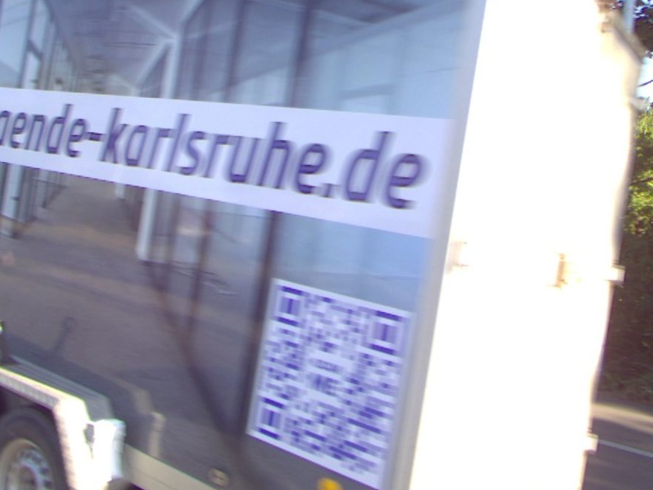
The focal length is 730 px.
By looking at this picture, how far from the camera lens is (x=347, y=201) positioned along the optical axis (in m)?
2.37

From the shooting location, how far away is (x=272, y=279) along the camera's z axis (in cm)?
252

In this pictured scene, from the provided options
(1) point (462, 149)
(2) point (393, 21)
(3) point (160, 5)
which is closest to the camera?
(1) point (462, 149)

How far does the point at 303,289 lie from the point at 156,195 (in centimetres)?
81

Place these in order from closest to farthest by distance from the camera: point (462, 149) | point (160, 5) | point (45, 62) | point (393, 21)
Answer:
point (462, 149) → point (393, 21) → point (160, 5) → point (45, 62)

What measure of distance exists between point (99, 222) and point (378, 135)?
135cm

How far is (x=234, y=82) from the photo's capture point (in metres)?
2.66

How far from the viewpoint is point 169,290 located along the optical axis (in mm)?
2774

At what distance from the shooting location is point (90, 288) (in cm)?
305

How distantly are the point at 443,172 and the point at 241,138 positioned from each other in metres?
0.78

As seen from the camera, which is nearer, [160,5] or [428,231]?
[428,231]

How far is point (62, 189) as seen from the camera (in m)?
3.19

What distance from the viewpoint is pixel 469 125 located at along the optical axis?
2181 mm

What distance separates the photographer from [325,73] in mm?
2457

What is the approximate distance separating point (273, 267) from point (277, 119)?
0.51 metres

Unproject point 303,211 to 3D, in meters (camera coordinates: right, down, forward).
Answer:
(-0.08, -0.11, 2.49)

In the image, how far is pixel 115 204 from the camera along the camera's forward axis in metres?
2.99

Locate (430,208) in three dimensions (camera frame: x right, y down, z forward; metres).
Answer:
(0.32, -0.11, 2.25)

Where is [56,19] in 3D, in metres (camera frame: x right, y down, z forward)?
(-1.24, -0.99, 3.28)

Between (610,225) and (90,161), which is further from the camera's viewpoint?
(610,225)

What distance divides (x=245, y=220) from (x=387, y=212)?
56 centimetres

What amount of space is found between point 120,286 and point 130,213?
29 cm

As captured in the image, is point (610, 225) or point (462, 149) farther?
point (610, 225)
